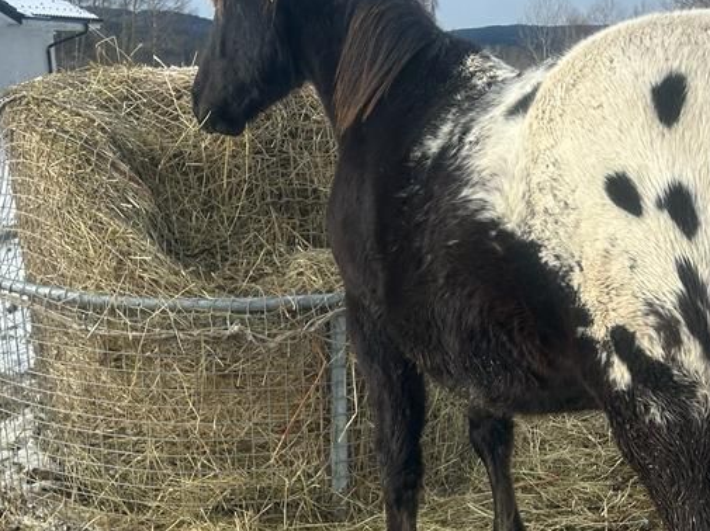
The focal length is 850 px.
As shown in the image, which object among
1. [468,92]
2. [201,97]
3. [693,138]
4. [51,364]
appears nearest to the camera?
[693,138]

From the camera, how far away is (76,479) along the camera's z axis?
12.3 feet

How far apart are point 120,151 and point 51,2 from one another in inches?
934

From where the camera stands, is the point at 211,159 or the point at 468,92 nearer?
the point at 468,92

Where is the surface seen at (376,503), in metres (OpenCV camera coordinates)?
(0.09, 1.03, 3.61)

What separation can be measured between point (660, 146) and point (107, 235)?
260 centimetres

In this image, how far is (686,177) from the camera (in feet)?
5.22

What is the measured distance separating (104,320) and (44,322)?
529mm

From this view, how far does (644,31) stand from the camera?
5.83 ft

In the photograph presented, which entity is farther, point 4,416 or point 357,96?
point 4,416

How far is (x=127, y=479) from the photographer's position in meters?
3.69

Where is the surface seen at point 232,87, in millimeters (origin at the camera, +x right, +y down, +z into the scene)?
(-397, -585, 3053)

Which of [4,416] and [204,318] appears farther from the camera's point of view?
[4,416]

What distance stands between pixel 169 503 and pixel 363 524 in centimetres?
80

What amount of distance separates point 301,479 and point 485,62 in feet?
6.16

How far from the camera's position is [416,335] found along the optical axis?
7.73 feet

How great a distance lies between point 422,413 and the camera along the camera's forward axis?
2.78 meters

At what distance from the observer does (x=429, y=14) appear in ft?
9.04

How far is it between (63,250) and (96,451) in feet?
2.84

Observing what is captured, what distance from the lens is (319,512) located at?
3.55m

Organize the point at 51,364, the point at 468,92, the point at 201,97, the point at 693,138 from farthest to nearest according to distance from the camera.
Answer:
1. the point at 51,364
2. the point at 201,97
3. the point at 468,92
4. the point at 693,138

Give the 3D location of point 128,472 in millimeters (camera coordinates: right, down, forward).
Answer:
(-946, 880, 3675)

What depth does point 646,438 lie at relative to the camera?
169cm
